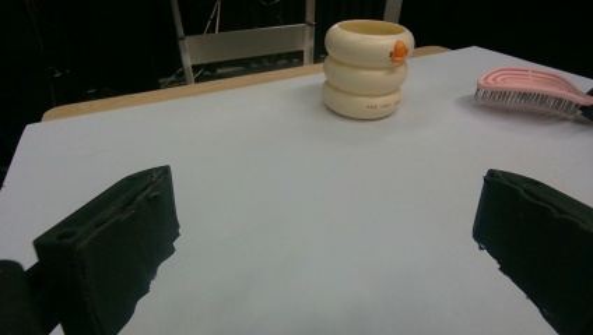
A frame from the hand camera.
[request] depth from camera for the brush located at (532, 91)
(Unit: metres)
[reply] 0.373 m.
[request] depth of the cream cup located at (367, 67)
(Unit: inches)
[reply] 13.2 in, roughly.
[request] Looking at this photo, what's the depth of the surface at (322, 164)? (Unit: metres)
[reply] It's about 0.302 m away.
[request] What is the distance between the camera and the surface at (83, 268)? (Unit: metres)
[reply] The surface at (83, 268) sits about 0.053 m away.
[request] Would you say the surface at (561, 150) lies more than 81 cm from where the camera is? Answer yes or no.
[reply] no
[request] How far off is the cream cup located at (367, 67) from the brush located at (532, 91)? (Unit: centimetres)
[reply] Around 21.7 cm.
